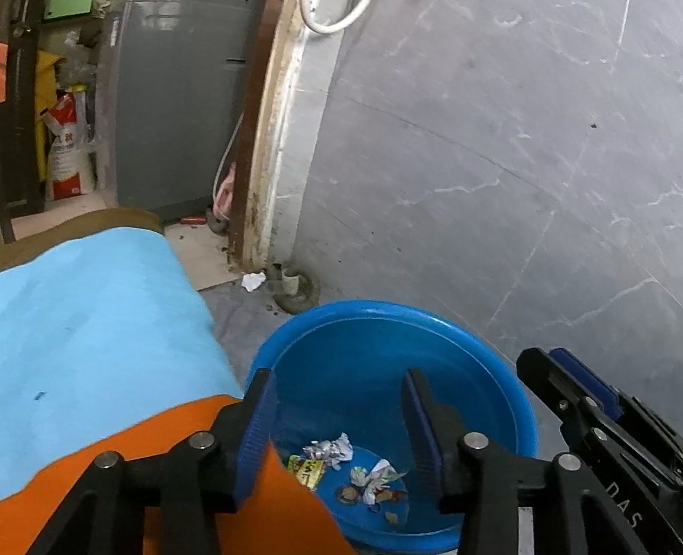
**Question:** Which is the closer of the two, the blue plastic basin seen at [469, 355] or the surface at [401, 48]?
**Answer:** the blue plastic basin seen at [469, 355]

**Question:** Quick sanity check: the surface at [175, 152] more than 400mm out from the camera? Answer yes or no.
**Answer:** yes

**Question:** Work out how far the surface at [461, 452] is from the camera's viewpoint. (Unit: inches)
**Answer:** 2.7in

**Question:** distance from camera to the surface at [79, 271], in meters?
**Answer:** 0.140m

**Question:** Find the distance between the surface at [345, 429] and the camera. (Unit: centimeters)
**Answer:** 44.7cm

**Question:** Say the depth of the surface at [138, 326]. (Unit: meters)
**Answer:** 0.122m

